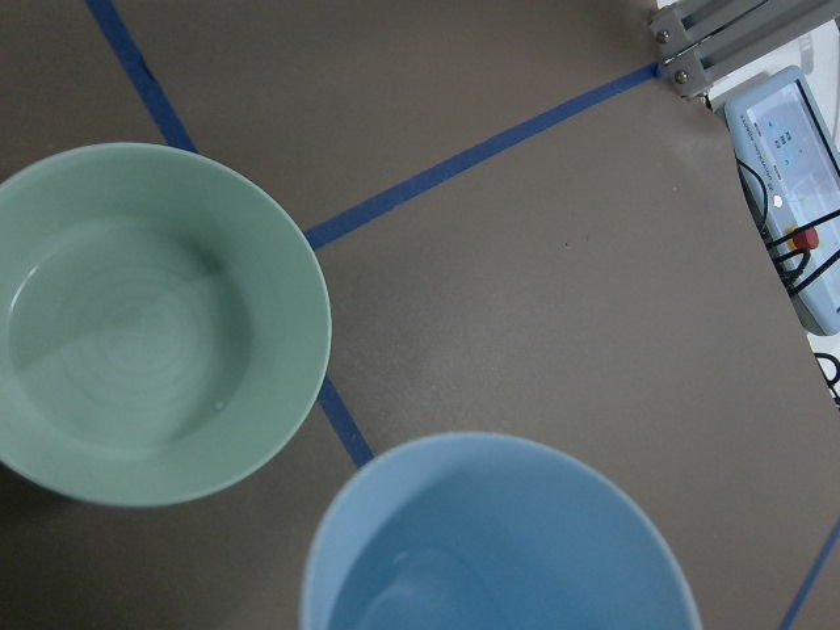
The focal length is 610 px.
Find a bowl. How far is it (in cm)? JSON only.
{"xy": [164, 315], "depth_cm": 23.8}
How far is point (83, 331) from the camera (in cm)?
22.1
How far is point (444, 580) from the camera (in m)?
0.19
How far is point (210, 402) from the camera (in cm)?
23.8
